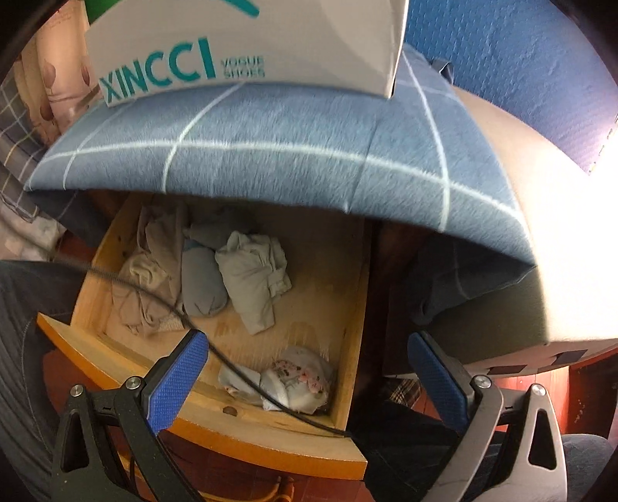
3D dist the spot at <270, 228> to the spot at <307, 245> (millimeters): 58
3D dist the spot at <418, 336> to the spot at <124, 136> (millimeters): 205
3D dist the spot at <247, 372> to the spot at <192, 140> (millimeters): 216
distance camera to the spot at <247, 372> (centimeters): 22.4
